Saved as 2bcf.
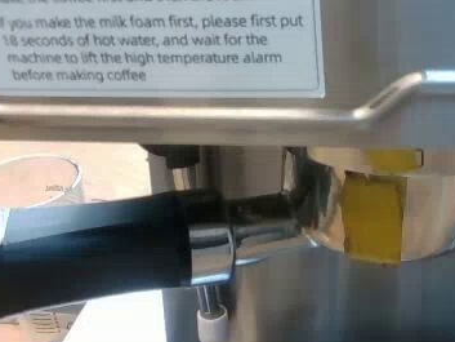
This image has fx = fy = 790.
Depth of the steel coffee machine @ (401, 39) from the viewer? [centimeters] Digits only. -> 14
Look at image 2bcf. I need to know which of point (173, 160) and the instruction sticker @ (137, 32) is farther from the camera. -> point (173, 160)
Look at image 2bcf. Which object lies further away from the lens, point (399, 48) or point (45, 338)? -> point (45, 338)
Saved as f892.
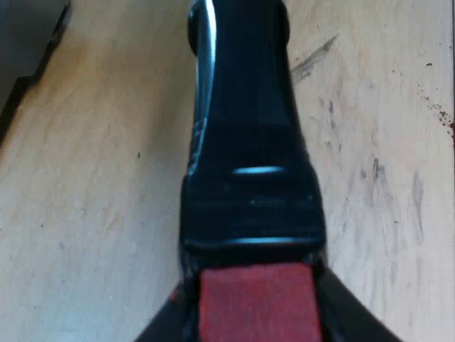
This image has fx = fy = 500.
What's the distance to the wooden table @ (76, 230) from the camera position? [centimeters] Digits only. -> 25
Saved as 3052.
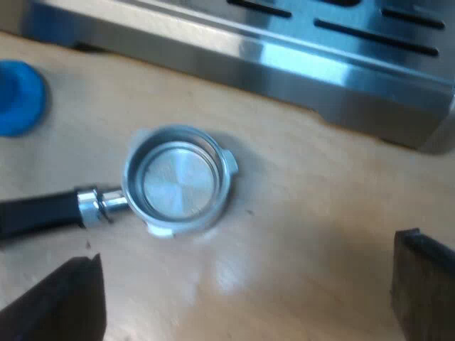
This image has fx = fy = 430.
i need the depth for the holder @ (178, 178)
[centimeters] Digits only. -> 26
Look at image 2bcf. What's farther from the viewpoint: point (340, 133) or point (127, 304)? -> point (127, 304)
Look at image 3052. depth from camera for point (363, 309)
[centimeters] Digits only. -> 25
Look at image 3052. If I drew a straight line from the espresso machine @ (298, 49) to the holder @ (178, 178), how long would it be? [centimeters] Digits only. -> 10
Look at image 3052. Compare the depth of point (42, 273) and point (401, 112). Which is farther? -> point (42, 273)
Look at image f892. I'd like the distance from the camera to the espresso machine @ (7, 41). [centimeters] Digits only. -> 26
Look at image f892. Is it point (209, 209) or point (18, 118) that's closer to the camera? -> point (209, 209)
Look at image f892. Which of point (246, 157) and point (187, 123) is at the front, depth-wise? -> point (246, 157)
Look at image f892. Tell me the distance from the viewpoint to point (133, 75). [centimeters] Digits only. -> 31
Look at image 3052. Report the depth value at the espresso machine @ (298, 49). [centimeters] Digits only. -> 22
